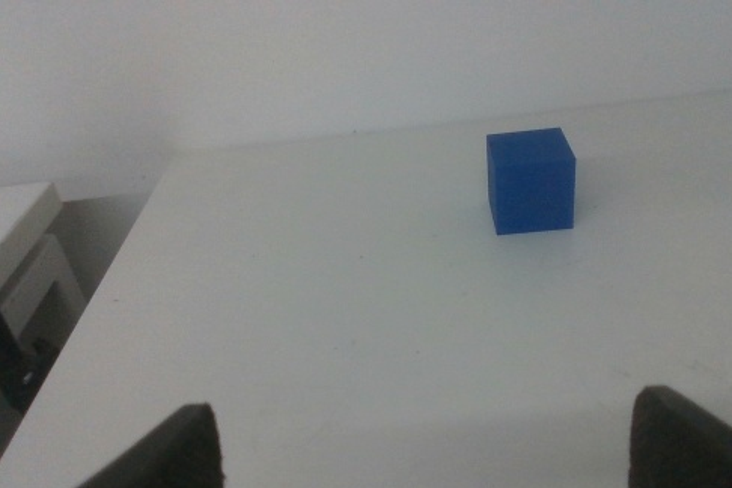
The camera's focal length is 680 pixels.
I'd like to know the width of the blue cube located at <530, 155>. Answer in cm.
5.3 cm wide.
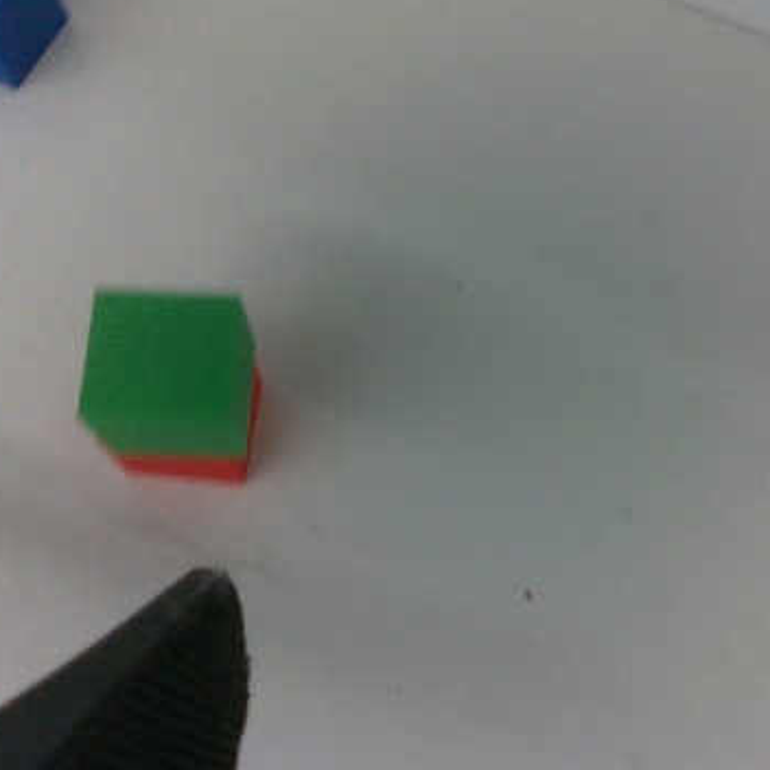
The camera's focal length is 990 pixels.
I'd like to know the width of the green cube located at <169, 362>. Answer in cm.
5.9 cm wide.
